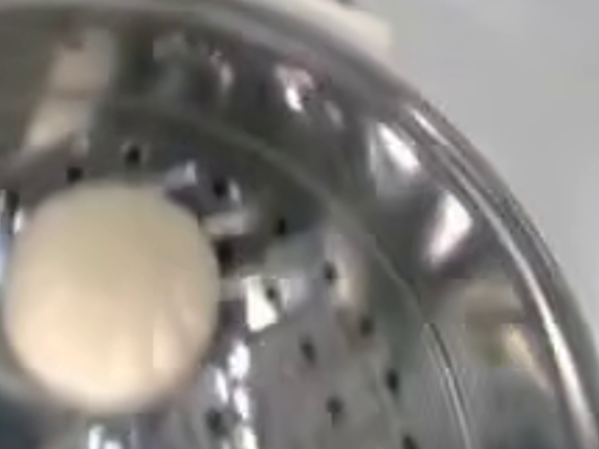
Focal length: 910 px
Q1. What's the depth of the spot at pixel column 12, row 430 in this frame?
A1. About 300 mm.

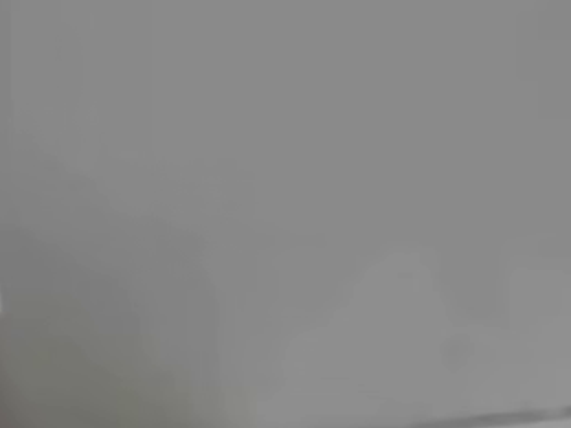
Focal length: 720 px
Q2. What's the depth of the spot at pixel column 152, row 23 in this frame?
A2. About 669 mm.

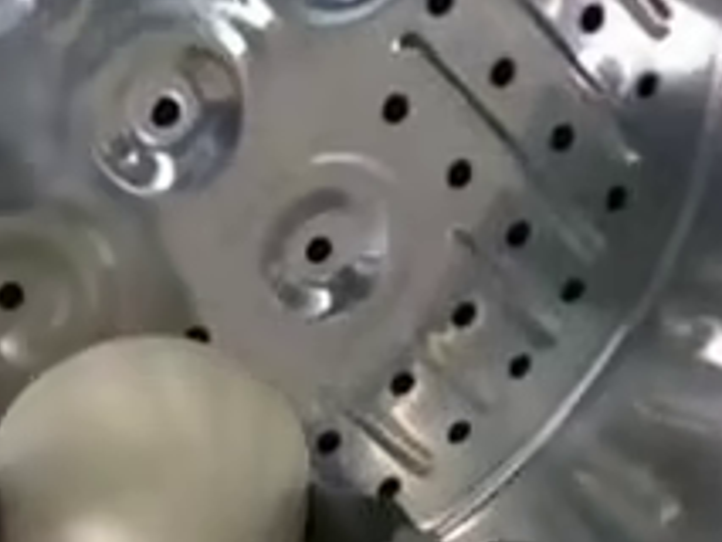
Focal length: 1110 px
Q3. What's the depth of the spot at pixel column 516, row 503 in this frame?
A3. About 300 mm.

